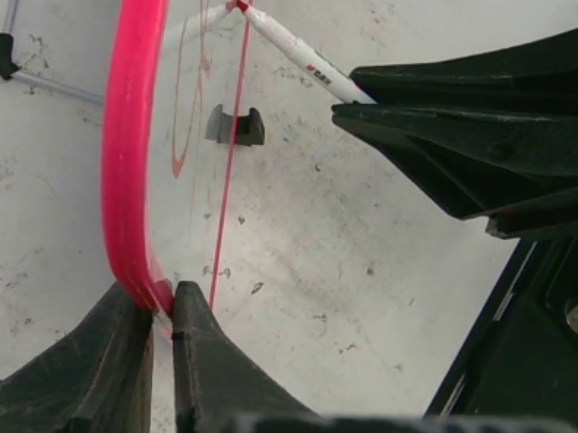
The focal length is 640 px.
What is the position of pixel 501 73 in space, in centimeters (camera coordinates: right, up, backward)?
(8.4, 5.8, -27.4)

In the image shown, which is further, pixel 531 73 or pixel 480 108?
pixel 480 108

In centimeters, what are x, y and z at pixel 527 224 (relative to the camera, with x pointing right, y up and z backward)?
(10.1, -0.4, -29.3)

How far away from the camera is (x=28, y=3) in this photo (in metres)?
0.35

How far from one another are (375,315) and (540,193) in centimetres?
20.9

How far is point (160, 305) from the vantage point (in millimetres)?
116

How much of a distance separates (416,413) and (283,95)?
0.24 m

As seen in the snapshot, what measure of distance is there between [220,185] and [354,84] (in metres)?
0.13

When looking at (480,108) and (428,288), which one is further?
(428,288)

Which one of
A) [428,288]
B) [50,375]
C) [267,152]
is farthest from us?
[428,288]

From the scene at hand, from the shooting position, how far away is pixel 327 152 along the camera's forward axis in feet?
1.52

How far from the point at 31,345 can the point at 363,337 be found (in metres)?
0.23

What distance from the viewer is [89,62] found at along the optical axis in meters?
0.36

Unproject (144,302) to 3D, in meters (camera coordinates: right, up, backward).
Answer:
(-0.026, -0.015, -0.111)

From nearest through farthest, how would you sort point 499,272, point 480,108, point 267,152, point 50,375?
point 50,375, point 480,108, point 267,152, point 499,272

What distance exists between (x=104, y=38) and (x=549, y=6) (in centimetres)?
48.4

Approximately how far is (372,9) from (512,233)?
0.28 m

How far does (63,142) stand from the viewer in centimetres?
34.7

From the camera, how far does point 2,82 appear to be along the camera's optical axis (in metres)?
0.33

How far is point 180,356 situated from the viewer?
3.88 inches

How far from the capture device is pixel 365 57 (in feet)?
1.67

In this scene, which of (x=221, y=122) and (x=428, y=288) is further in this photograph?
(x=428, y=288)

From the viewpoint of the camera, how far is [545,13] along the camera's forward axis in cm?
66.9
